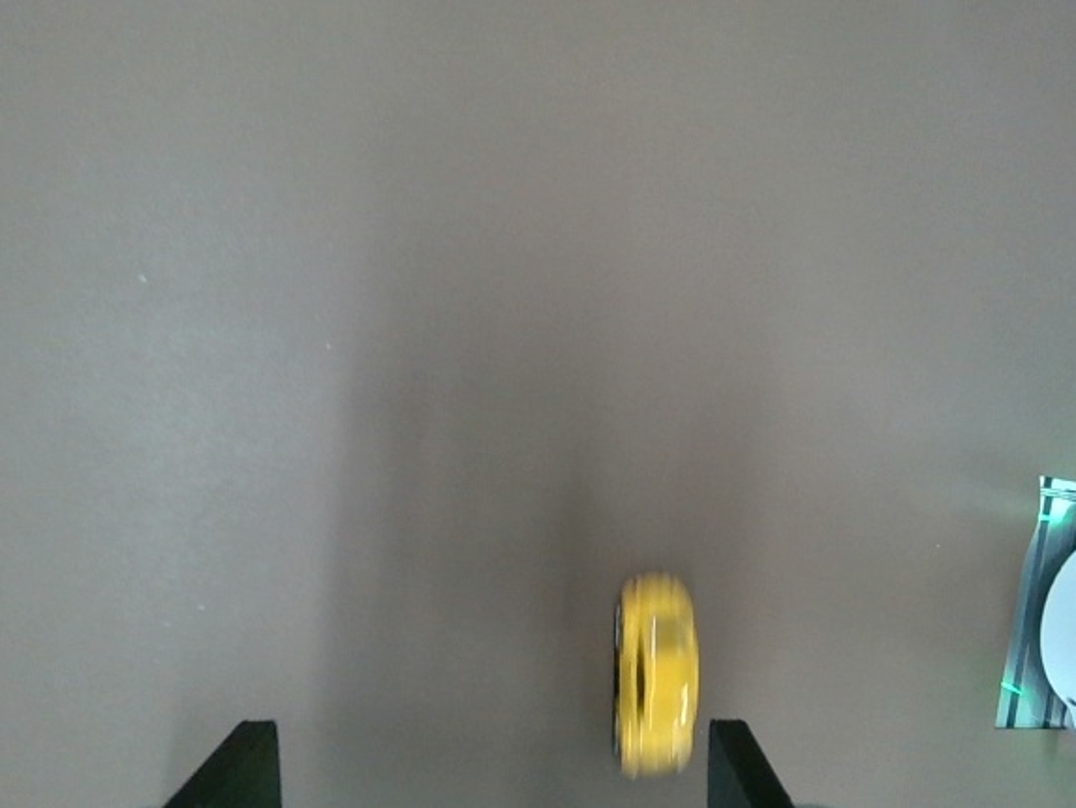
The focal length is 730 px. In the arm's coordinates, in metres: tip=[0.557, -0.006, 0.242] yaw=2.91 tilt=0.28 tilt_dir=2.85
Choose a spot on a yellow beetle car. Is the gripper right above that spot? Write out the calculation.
Yellow beetle car: pixel (654, 615)
Where the gripper would land: (399, 529)
Gap right in the picture: about 0.147 m
Gap up in the picture: about -0.060 m
Picture right, in the arm's axes = (cos(yaw), sin(yaw)) = (cos(2.91), sin(2.91)) = (-0.973, 0.230)
Picture up, in the arm's axes = (-sin(yaw), cos(yaw)) = (-0.230, -0.973)
Move = gap right * picture right + gap up * picture up = 0.147 * (-0.973, 0.230) + (-0.060) * (-0.230, -0.973) = (-0.129, 0.092) m
Target = tip + move = (0.557, -0.006) + (-0.129, 0.092) = (0.428, 0.086) m
Length of the move = sqrt((-0.129)^2 + 0.092^2) = 0.158 m
Lined up (within 0.02 m)? 0.158 >= 0.02, so no
